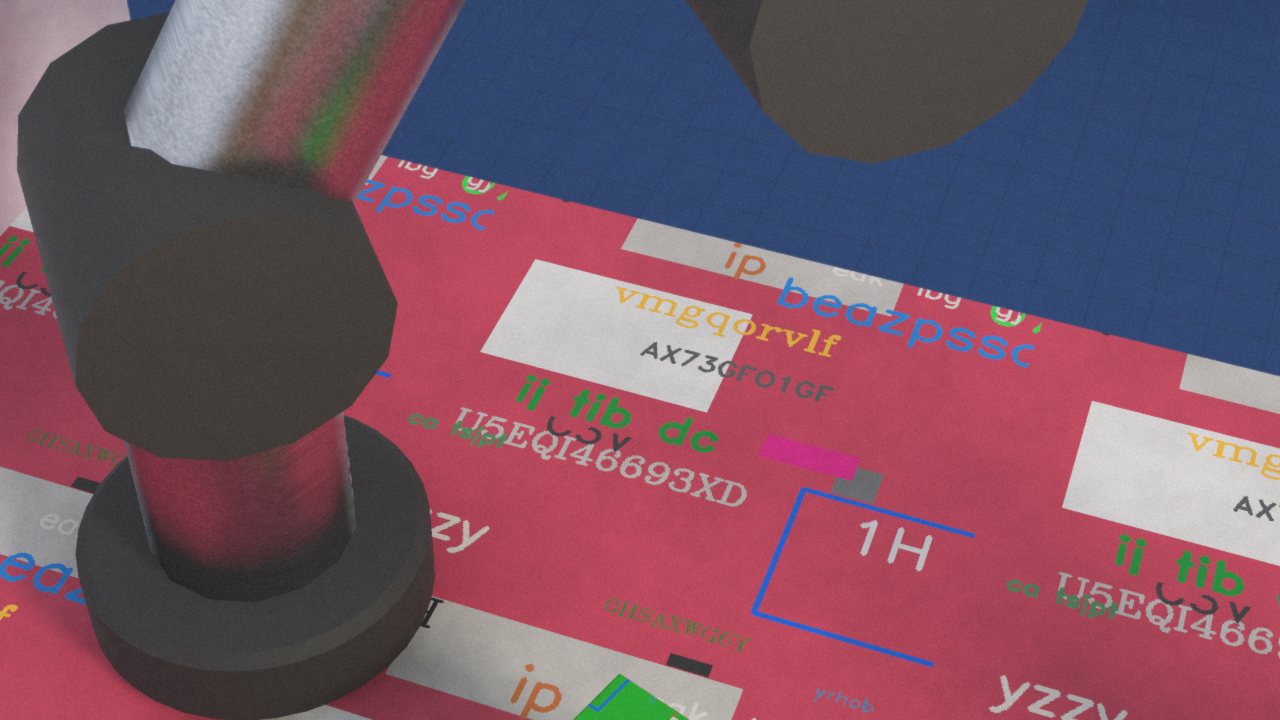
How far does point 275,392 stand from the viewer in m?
0.58

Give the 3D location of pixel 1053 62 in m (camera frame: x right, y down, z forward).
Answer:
(0.404, -0.290, 1.975)

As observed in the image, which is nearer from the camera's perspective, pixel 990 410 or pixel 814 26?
pixel 814 26

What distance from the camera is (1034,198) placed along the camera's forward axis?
1.83m

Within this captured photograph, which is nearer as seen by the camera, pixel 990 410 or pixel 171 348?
pixel 171 348

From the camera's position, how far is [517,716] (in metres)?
0.68

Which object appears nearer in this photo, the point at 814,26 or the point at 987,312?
the point at 814,26

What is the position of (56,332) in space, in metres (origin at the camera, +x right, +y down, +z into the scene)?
(-0.231, -0.011, 0.802)

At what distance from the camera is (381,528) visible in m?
0.69

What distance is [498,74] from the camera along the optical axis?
1.95 metres

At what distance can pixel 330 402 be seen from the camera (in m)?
0.59

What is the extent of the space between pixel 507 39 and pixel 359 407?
4.131ft

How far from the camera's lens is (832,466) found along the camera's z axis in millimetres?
757

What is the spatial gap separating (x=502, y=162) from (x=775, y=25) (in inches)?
55.54

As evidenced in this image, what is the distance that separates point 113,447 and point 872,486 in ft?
0.93

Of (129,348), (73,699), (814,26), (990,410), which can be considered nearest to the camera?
(814,26)

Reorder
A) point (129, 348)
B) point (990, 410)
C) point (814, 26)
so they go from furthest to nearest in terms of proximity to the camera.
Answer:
point (990, 410), point (129, 348), point (814, 26)

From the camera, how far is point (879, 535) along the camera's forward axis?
0.73m

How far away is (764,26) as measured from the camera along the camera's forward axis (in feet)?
1.49

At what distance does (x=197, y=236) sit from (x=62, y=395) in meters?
0.27

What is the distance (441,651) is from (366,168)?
0.20 metres

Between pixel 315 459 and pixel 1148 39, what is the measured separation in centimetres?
153.6

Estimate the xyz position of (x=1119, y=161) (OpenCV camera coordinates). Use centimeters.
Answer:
(44.3, -18.3, 186.8)
